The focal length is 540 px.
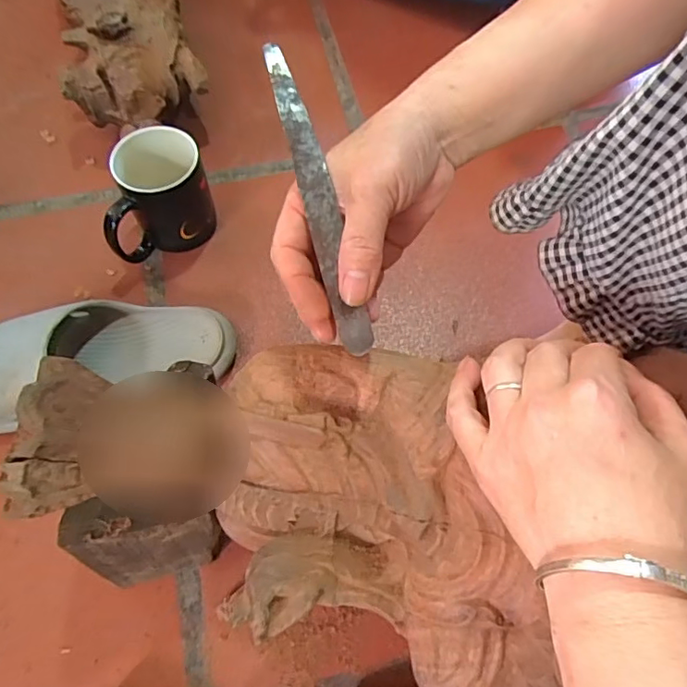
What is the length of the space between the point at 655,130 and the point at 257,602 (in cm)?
29.7

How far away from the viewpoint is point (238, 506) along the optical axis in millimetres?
315

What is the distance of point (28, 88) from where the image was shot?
647 millimetres

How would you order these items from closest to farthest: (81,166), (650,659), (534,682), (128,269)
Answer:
(650,659), (534,682), (128,269), (81,166)

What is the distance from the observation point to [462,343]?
0.53 metres

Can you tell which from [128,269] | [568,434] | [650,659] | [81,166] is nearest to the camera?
[650,659]

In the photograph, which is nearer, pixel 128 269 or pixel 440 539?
pixel 440 539

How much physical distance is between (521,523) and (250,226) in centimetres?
44.1

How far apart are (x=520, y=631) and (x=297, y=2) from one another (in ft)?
2.45

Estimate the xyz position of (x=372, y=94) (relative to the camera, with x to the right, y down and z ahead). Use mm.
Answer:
(35, -303, 652)

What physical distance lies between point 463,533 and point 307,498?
0.09m

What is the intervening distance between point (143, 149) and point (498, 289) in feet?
1.24

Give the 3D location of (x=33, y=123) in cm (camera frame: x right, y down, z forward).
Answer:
(-36.1, -25.6, 62.4)

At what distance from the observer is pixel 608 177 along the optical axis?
0.909 ft

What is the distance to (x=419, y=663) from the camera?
11.80 inches

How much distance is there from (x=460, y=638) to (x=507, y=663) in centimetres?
2.9

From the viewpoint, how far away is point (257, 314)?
53.4cm

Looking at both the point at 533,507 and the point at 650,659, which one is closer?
the point at 650,659

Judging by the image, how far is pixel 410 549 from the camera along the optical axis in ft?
1.02

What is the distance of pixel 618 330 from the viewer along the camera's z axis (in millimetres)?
346

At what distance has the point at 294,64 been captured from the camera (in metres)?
0.68

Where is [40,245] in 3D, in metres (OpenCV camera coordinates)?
(-0.320, -0.103, 0.565)

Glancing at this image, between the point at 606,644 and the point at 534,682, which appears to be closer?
the point at 606,644
